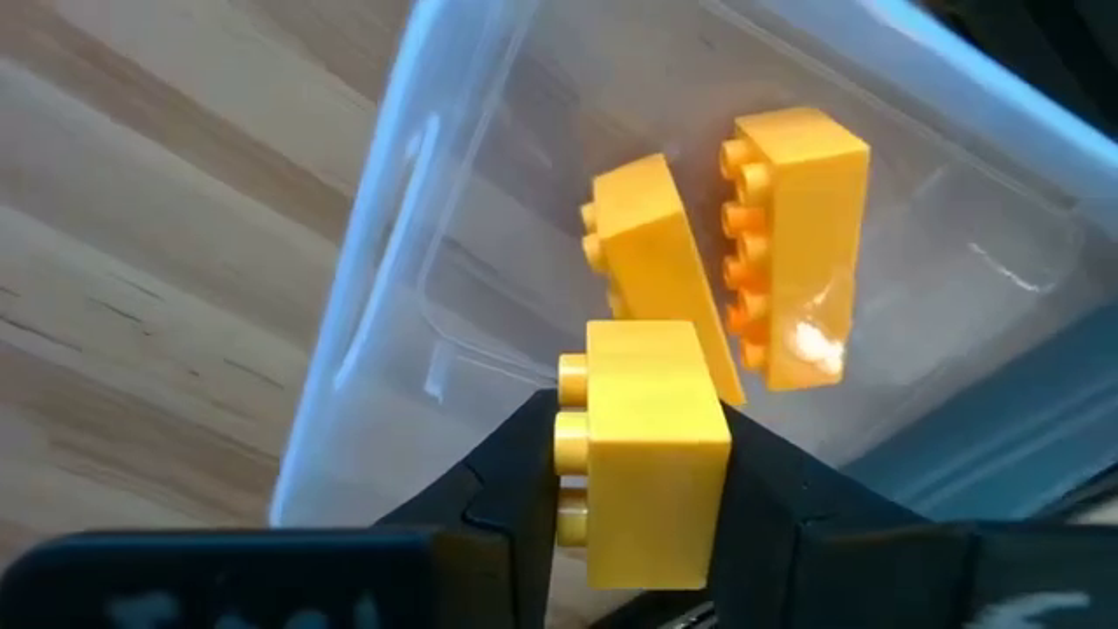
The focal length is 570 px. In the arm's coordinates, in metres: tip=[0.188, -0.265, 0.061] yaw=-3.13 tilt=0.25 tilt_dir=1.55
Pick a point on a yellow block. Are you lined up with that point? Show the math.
Yellow block: at (650, 449)
Where the gripper would land: (623, 411)
Error right in the image ≈ 0.001 m
Error up in the image ≈ 0.016 m (measured parallel to the ground, though from here the point appears below the landing spot)
Image right, in the arm's axes = (cos(yaw), sin(yaw)) = (cos(-3.13), sin(-3.13)) = (-1.000, -0.012)
Image up, in the arm's axes = (-sin(yaw), cos(yaw)) = (0.012, -1.000)
Move = error right × image right + error up × image up = 0.001 × (-1.000, -0.012) + 0.016 × (0.012, -1.000) = (-0.001, -0.016) m
New position = tip + move = (0.188, -0.265) + (-0.001, -0.016) = (0.187, -0.281) m
Distance to move = √((-0.001)² + (-0.016)²) = 0.016 m
Lined up (within 0.02 m)? 0.016 < 0.02, so yes
